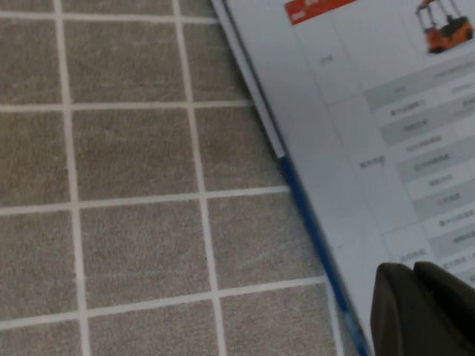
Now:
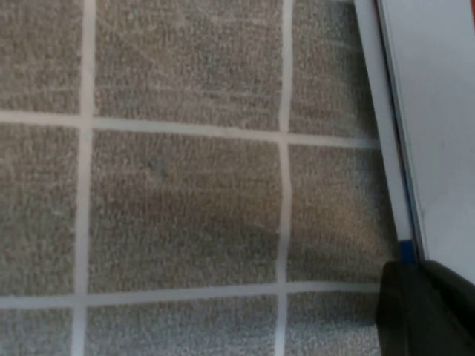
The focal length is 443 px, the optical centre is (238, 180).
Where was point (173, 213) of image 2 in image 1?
[124, 153]
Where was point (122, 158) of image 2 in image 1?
[89, 125]
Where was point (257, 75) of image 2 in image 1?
[166, 70]
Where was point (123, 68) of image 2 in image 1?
[84, 76]
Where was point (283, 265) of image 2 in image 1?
[199, 178]
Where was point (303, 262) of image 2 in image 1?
[211, 175]
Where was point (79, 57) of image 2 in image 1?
[59, 73]
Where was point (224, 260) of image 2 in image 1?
[160, 178]
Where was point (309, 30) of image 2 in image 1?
[195, 42]
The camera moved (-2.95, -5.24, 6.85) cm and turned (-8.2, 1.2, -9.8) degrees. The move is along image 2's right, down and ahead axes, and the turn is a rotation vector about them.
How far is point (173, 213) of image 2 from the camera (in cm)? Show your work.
In image 1: (124, 153)
Lens distortion: small
With the camera's turn undone = (124, 153) rotated by (8.2, -1.2, 9.8) degrees = (123, 68)
Shift in y = 68 - 213 = -145 px
Pixels from centre = 68 - 180 = -112 px
Depth = (focal length * move down - pixels from centre * move ahead) / shift = (443 * (-5.24) - (-112) * 6.85) / (-145) = (-2321.32 - (-767.2)) / (-145) = -1554.12 / (-145) = 10.7 cm
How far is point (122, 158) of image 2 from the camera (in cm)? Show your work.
In image 1: (89, 125)
Lens distortion: small
With the camera's turn undone = (89, 125) rotated by (8.2, -1.2, 9.8) degrees = (91, 32)
Shift in y = 32 - 158 = -126 px
Pixels from centre = 32 - 180 = -148 px
Depth = (focal length * move down - pixels from centre * move ahead) / shift = (443 * (-5.24) - (-148) * 6.85) / (-126) = (-2321.32 - (-1013.8)) / (-126) = -1307.52 / (-126) = 10.4 cm
